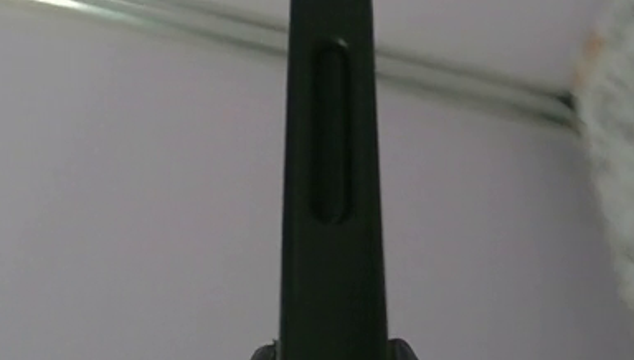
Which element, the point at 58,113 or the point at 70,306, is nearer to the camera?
the point at 70,306

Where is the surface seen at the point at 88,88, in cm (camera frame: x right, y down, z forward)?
(-17.7, -7.1, 54.9)

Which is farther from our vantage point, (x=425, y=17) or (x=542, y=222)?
(x=425, y=17)

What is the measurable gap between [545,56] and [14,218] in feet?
1.48

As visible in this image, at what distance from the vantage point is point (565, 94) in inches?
25.50

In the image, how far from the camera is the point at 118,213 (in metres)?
0.48

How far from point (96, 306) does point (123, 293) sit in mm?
17

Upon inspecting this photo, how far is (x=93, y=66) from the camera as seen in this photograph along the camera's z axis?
566 mm

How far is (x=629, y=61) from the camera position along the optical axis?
51.1cm

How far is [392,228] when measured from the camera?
52.8cm

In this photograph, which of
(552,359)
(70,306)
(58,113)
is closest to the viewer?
(70,306)

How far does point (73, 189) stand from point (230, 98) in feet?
0.49

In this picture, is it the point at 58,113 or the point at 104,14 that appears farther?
the point at 104,14

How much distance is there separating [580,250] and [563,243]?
13 mm

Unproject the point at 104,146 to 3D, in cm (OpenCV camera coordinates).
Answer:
(-15.4, -2.5, 51.7)

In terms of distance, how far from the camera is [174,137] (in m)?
0.54

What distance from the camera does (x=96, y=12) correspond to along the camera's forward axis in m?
0.60

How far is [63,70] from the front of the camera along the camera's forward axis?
1.821 feet

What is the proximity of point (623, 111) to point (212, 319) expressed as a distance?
31.9 cm

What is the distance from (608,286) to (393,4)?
281mm

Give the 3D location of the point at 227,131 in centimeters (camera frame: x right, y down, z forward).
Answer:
(-7.0, -3.8, 55.3)

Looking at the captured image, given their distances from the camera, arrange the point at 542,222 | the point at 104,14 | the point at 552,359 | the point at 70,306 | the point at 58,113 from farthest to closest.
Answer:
the point at 104,14, the point at 542,222, the point at 58,113, the point at 552,359, the point at 70,306

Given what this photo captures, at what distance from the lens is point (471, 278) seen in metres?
0.52
